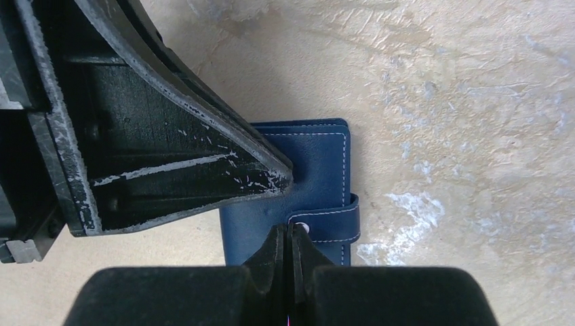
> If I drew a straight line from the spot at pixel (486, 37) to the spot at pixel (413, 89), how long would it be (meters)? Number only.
0.039
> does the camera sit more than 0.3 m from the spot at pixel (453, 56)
No.
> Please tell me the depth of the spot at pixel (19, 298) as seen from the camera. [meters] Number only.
0.240
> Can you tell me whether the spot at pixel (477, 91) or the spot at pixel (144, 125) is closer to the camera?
spot at pixel (144, 125)
